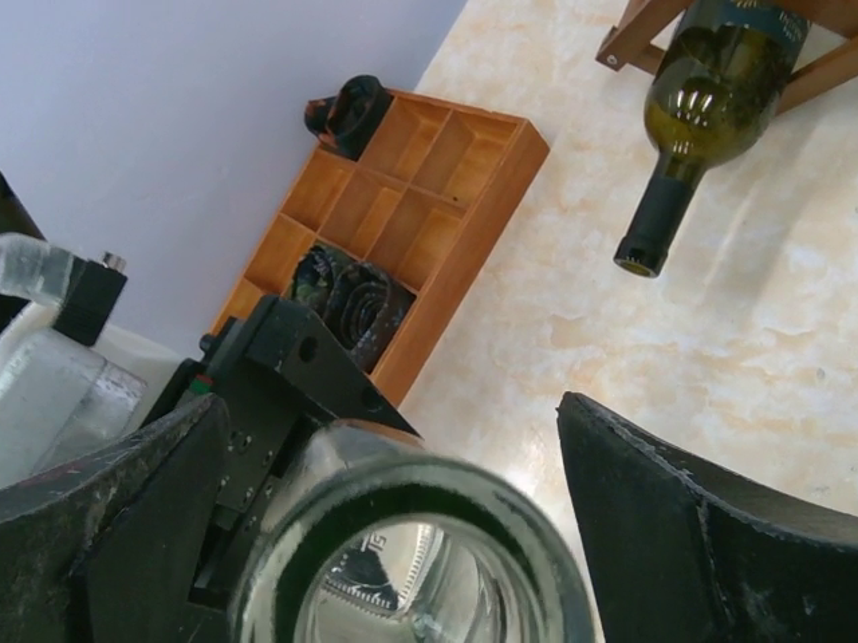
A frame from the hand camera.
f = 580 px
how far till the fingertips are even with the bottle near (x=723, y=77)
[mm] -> Close to 249 millimeters.
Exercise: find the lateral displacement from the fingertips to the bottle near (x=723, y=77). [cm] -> From here, 19 centimeters to the right.
